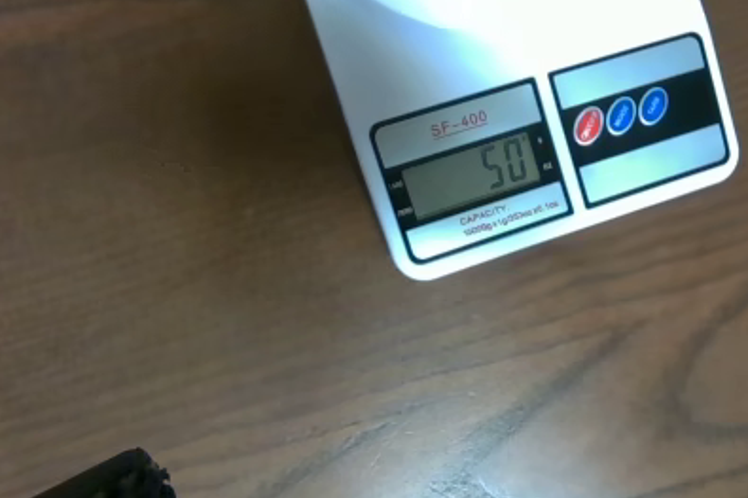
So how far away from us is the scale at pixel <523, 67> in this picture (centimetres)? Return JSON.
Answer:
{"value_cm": 24}
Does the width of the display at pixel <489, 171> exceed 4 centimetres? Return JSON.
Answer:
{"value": false}
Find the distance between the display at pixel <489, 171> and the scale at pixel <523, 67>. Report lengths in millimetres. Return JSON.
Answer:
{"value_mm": 42}
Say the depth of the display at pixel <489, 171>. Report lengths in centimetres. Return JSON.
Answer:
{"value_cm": 24}
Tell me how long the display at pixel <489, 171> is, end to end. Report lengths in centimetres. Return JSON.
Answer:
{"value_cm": 5}
